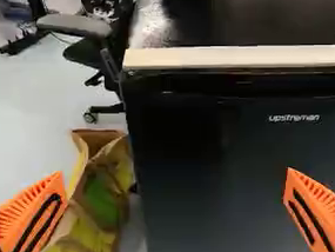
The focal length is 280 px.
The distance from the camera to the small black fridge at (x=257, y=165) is 45.0 cm.
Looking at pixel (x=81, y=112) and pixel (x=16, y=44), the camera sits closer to pixel (x=81, y=112).
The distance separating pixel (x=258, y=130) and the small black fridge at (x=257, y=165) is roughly 8.0 cm.
